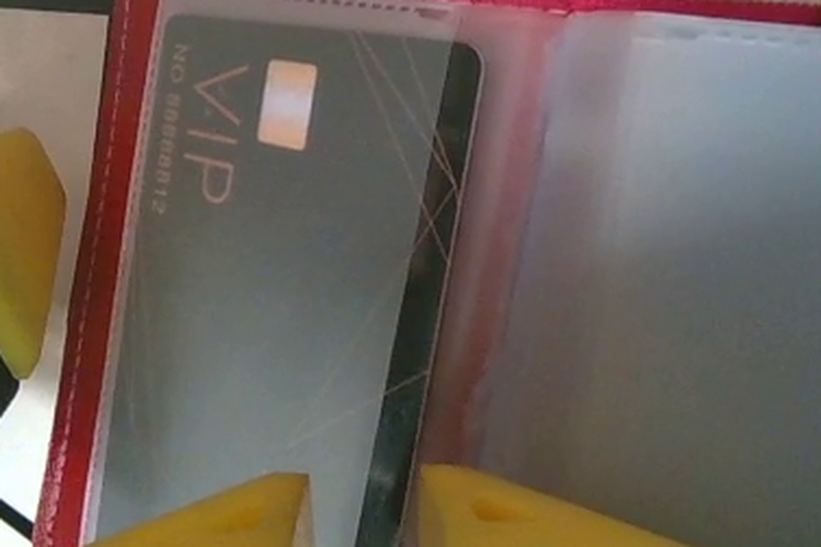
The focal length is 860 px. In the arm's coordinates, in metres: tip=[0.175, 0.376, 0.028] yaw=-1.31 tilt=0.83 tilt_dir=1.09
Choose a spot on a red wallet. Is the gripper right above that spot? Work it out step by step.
Red wallet: at (118, 214)
Where the gripper would land: (441, 485)
Gap right in the picture ≈ -0.064 m
Gap up in the picture ≈ 0.036 m
Picture right, in the arm's axes = (cos(yaw), sin(yaw)) = (cos(-1.31), sin(-1.31)) = (0.258, -0.966)
Picture up, in the arm's axes = (-sin(yaw), cos(yaw)) = (0.966, 0.258)
Move = gap right × picture right + gap up × picture up = -0.064 × (0.258, -0.966) + 0.036 × (0.966, 0.258) = (0.018, 0.071) m
Target = tip + move = (0.175, 0.376) + (0.018, 0.071) = (0.193, 0.447) m
Length of the move = √(0.018² + 0.071²) = 0.073 m
Lined up (within 0.02 m)? 0.073 ≥ 0.02, so no
